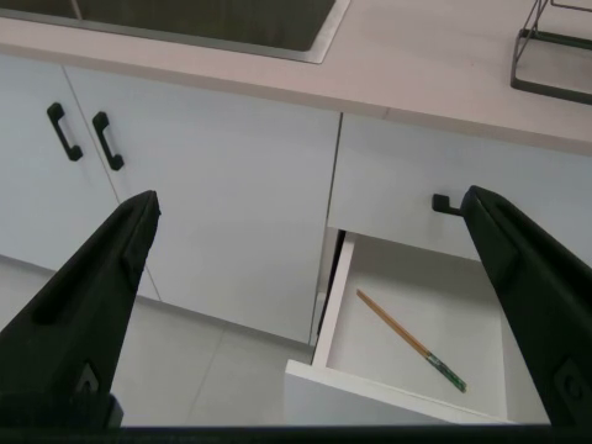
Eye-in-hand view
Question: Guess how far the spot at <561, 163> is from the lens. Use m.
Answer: Roughly 0.45 m from the viewpoint.

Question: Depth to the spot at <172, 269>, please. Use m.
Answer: The depth is 0.84 m.

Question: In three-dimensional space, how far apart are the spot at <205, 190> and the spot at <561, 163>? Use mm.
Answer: 479 mm

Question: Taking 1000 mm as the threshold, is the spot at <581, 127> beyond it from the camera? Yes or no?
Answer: no

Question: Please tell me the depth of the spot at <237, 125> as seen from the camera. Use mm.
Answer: Roughly 526 mm from the viewpoint.

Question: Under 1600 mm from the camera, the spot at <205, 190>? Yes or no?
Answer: yes

